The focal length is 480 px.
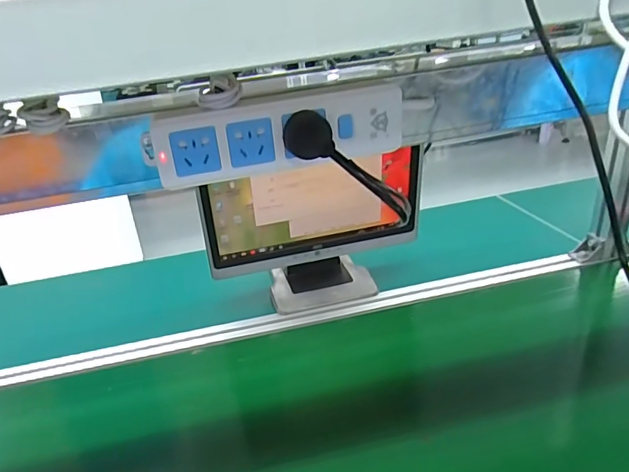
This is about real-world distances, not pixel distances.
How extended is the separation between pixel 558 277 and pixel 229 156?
818mm

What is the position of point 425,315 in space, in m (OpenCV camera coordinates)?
(0.231, 0.166, 1.026)

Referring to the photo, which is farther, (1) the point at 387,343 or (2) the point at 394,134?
(1) the point at 387,343

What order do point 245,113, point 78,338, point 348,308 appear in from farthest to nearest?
point 78,338, point 348,308, point 245,113

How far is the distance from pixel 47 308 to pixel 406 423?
826 mm

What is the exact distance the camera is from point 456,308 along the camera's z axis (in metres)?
1.016

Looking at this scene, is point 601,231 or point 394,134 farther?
point 601,231

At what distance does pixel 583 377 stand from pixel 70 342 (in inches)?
42.90

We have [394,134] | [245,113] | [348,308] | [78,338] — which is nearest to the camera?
[245,113]

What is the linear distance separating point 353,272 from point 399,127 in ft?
1.752

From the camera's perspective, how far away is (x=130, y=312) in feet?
3.554

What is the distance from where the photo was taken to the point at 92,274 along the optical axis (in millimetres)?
1029

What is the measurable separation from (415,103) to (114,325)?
2.993 feet

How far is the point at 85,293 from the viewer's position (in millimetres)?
1032

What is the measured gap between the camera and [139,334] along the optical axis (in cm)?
109.4

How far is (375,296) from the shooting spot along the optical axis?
849mm

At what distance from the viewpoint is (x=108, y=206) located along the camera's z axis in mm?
2213

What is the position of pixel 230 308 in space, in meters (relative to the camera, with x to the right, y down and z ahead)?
(-0.205, 0.176, 1.151)

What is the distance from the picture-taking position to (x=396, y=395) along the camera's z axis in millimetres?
1082

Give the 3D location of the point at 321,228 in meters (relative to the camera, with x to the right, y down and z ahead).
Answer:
(0.011, -0.013, 0.827)

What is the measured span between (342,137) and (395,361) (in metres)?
0.786

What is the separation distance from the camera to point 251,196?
2.534 feet

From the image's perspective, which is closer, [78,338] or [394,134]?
[394,134]
